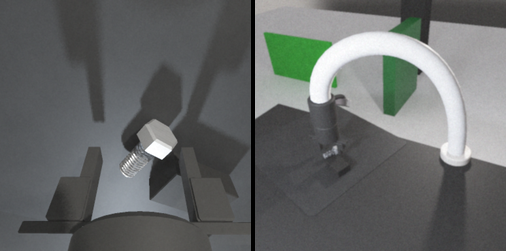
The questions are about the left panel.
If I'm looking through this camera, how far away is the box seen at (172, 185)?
Around 149 millimeters

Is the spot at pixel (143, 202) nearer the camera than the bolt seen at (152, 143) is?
No

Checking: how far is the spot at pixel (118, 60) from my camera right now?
Around 117 millimeters

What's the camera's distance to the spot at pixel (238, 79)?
Around 116 millimeters

